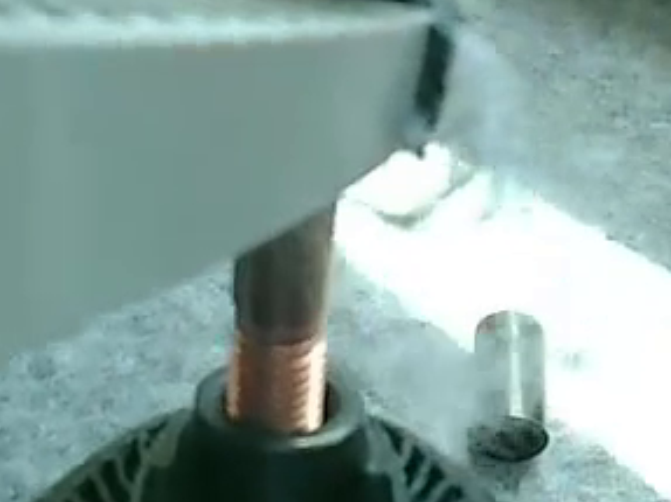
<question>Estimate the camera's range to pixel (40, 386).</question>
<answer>25.7 cm</answer>
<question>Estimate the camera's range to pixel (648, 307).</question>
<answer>29.1 cm</answer>
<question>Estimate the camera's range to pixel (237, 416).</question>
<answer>11.2 cm</answer>
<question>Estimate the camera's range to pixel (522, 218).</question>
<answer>31.5 cm</answer>
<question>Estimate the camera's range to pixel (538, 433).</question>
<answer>24.3 cm</answer>
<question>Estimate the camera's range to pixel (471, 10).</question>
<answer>39.7 cm</answer>
